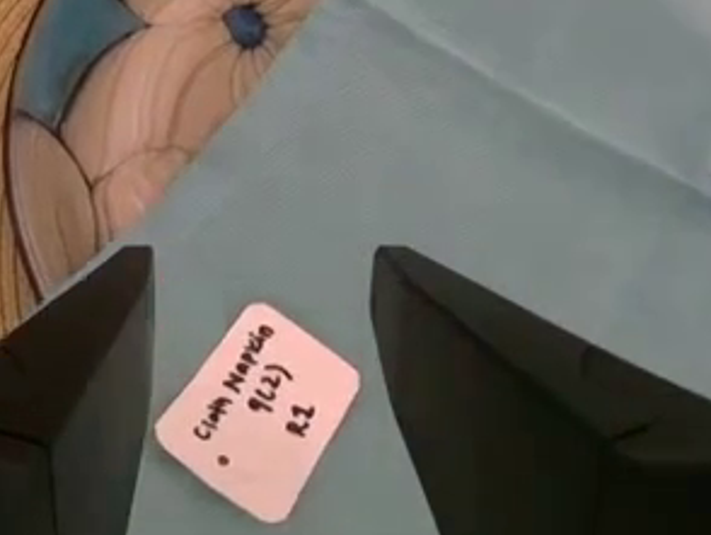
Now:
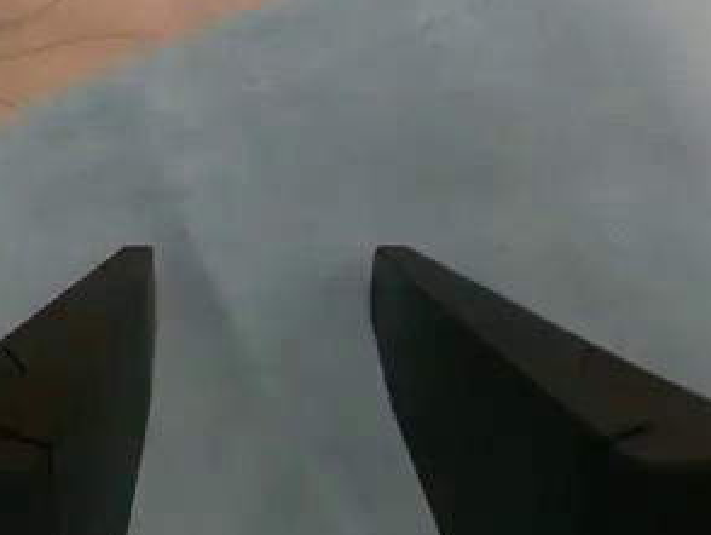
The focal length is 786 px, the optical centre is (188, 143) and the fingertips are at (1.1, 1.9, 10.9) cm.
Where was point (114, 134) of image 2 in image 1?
[356, 7]
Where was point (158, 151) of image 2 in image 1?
[378, 5]
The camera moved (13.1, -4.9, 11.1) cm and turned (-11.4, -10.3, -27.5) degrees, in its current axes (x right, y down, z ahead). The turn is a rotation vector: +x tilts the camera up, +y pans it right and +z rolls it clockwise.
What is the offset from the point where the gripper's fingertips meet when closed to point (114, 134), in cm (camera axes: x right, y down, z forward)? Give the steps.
In image 1: (356, 7)
Lens distortion: small
Corrected for the turn = (356, 7) rotated by (11.4, 10.3, 27.5) degrees = (608, -29)
Disparity in x = 608 - 114 = 494 px
Pixels from centre = 608 - 188 = 420 px
Depth = (focal length * move right - pixels from centre * move ahead) / disparity = (786 * 13.1 - 420 * 11.1) / 494 = (10296.6 - 4662) / 494 = 5634.6 / 494 = 11.4 cm
Right of the camera = (x - centre x) * depth / focal length = (114 - 188) * 11.4 / 786 = -1.1 cm
Down from the camera = (y - centre y) * depth / focal length = (134 - 143) * 11.4 / 786 = -0.1 cm
From the fingertips = (right, down, depth) - fingertips = (-1.1, -0.1, 11.4) - (1.1, 1.9, 10.9) = (-2.2, -2.0, 0.5) cm
If I closed now, would that point be between the fingertips? maybe
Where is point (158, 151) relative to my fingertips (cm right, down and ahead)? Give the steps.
In image 1: (378, 5)
Lens distortion: small
Corrected for the turn = (378, 5) rotated by (11.4, 10.3, 27.5) degrees = (632, -20)
Disparity in x = 632 - 158 = 474 px
Pixels from centre = 632 - 188 = 444 px
Depth = (focal length * move right - pixels from centre * move ahead) / disparity = (786 * 13.1 - 444 * 11.1) / 474 = (10296.6 - 4928.4) / 474 = 5368.2 / 474 = 11.3 cm
Right of the camera = (x - centre x) * depth / focal length = (158 - 188) * 11.3 / 786 = -0.4 cm
Down from the camera = (y - centre y) * depth / focal length = (151 - 143) * 11.3 / 786 = 0.1 cm
From the fingertips = (right, down, depth) - fingertips = (-0.4, 0.1, 11.3) - (1.1, 1.9, 10.9) = (-1.5, -1.8, 0.4) cm
If I closed now, would that point be between the fingertips? maybe
